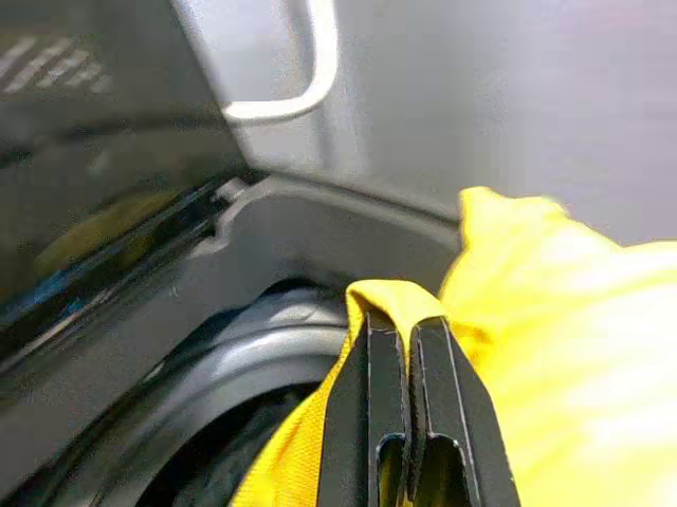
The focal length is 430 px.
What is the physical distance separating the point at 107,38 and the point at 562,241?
0.324 metres

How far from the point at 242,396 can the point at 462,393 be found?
17.40 inches

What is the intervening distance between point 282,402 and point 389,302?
438 mm

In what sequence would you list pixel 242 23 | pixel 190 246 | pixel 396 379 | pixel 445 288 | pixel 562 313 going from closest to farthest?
pixel 396 379 → pixel 562 313 → pixel 445 288 → pixel 190 246 → pixel 242 23

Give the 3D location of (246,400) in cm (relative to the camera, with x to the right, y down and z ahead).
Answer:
(-10.6, 16.7, 48.1)

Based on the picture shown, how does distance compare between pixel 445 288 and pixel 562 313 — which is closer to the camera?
pixel 562 313

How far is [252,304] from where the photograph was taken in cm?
43.0

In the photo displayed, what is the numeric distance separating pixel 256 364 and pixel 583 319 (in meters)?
0.343

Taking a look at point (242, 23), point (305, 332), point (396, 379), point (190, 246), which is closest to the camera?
point (396, 379)

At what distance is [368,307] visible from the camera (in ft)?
0.328

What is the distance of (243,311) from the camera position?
1.410ft

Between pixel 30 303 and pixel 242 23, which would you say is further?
pixel 242 23

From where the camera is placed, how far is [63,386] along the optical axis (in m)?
0.304

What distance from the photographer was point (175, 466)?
1.484 ft

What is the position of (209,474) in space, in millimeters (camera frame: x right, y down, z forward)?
(-140, 237, 454)

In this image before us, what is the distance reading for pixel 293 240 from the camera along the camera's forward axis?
379mm

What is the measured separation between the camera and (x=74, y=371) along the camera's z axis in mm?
308

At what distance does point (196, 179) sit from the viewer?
1.202 feet

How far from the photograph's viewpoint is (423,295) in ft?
0.318

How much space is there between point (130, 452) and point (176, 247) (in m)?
0.220

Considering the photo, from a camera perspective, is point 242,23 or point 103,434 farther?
point 242,23

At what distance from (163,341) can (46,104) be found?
19.5cm

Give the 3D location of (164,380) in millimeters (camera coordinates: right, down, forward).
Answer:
(-176, 128, 424)
